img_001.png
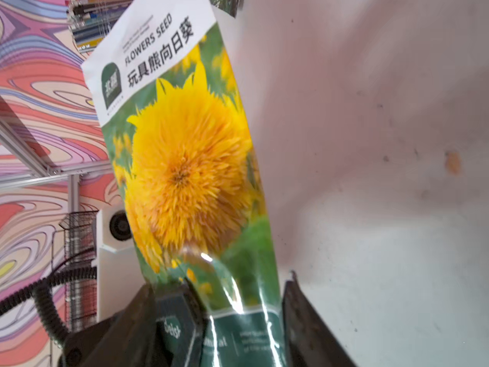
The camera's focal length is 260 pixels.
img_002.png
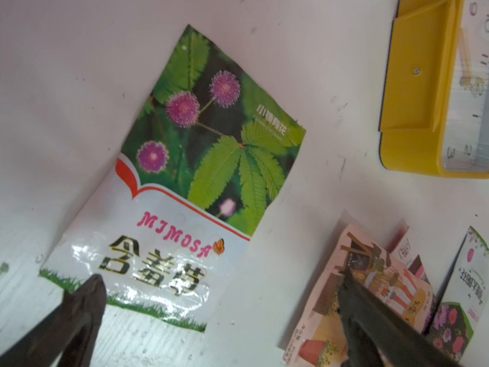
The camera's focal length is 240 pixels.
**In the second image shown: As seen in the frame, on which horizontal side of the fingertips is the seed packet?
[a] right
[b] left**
b

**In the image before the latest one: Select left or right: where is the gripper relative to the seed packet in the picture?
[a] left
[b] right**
b

